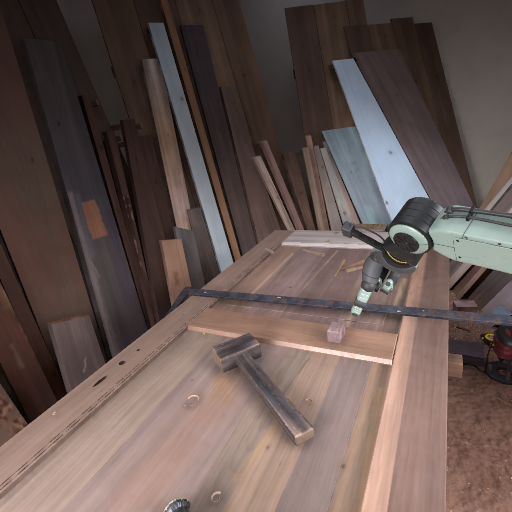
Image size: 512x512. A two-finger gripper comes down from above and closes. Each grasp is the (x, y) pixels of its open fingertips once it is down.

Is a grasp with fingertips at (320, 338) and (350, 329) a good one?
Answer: Yes

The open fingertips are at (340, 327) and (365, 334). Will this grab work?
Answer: No

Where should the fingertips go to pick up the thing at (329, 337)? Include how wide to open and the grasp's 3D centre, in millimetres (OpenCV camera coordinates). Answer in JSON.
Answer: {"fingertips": [[324, 333], [350, 338]], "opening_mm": 70, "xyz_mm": [210, 209, 952]}

